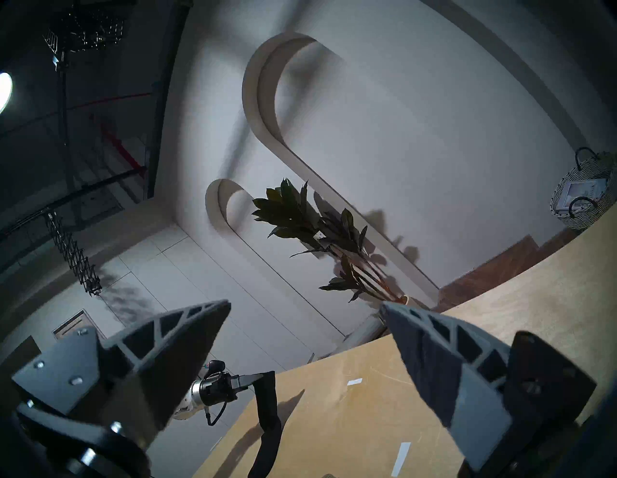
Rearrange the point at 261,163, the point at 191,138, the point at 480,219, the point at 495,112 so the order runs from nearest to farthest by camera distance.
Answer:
1. the point at 495,112
2. the point at 480,219
3. the point at 261,163
4. the point at 191,138

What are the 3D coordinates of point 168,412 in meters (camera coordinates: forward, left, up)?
(0.071, 0.048, -0.062)

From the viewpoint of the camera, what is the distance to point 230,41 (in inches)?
58.84

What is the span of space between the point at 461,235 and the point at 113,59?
4.674 m

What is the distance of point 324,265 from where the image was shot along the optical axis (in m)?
2.320

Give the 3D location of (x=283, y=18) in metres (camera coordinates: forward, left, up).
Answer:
(1.259, 0.136, 1.383)

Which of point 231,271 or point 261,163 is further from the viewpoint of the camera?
point 231,271

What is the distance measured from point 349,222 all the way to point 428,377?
1612 millimetres

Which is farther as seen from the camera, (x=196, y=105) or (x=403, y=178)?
(x=196, y=105)

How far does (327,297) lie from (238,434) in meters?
1.890

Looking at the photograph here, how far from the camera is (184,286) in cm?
252.6

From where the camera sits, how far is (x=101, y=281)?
2091mm

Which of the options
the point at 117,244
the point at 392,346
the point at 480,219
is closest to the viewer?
the point at 392,346

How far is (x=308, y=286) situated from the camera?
2.585m

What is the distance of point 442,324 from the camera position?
0.254ft

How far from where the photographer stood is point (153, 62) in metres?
3.025

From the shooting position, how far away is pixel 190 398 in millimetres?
568

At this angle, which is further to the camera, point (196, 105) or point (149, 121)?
point (149, 121)

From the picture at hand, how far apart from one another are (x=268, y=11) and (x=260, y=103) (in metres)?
0.688

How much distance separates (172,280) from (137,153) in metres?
2.763

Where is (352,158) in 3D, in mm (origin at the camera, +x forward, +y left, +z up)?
(1692, -351, 587)

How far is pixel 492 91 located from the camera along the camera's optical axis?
37.83 inches

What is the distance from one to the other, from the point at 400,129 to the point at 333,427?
5.198 feet
